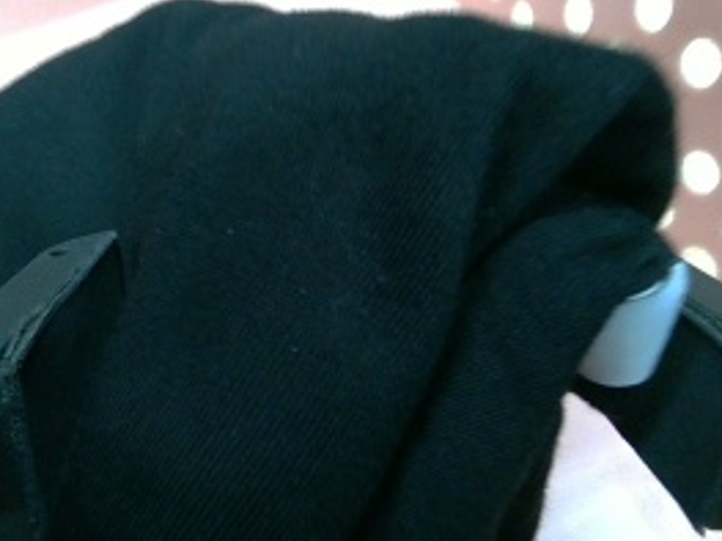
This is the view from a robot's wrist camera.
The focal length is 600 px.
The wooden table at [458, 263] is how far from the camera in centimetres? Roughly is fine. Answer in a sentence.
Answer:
I don't see any wooden table in this image.
